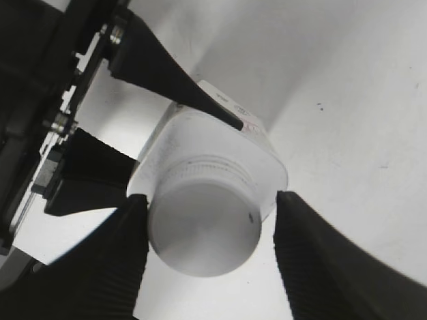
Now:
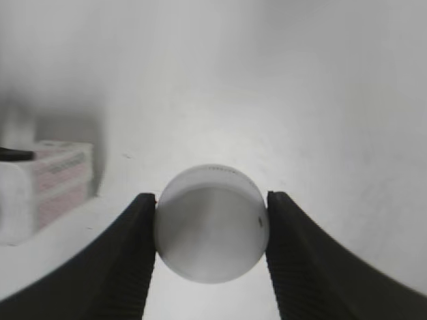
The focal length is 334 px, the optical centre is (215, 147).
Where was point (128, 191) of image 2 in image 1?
[309, 154]
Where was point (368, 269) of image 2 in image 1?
on the gripper
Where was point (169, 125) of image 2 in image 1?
[406, 97]
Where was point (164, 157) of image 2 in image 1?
[376, 132]
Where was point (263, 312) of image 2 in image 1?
out of view
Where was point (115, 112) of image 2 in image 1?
[350, 53]
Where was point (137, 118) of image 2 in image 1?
[372, 72]
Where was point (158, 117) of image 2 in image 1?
[399, 81]
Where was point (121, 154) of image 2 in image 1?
[326, 108]
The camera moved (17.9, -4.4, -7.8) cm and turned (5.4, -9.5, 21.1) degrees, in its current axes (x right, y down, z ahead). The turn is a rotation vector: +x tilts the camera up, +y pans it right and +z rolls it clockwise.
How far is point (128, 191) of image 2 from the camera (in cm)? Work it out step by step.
Same point in image 1: (309, 154)
Lens distortion: small
With the camera's turn undone = (309, 154) rotated by (-5.4, 9.5, -21.1) degrees = (373, 139)
Shift in x = 373 - 128 = 245 px
Pixels from centre = 373 - 215 = 158 px
Depth = (focal length * move right - pixels from centre * move ahead) / shift = (334 * 17.9 - 158 * (-7.8)) / 245 = (5978.6 - (-1232.4)) / 245 = 7211 / 245 = 29.4 cm
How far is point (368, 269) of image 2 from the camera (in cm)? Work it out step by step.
Same point in image 1: it moves with the camera, so can't triangulate
Depth ≈ 7.3 cm
